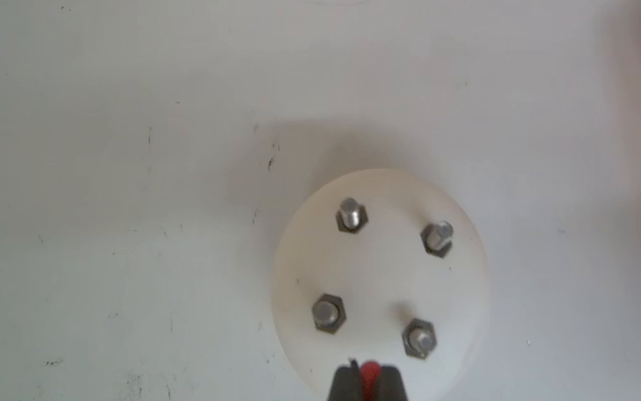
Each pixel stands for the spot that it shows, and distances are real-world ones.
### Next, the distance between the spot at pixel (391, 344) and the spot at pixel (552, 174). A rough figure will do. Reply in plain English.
Around 21 centimetres, point to point.

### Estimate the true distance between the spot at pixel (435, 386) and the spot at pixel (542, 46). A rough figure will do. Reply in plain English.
About 28 centimetres apart.

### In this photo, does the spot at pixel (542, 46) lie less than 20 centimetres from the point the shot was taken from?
no

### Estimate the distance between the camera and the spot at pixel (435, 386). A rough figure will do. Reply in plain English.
Estimated at 17 centimetres.

